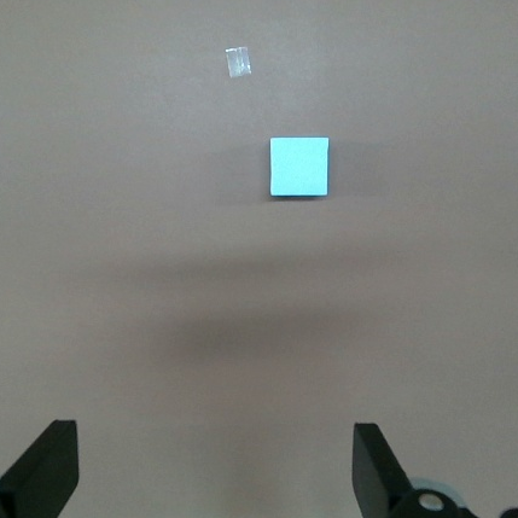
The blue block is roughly 6.1 centimetres across.
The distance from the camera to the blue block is 50.1 centimetres.
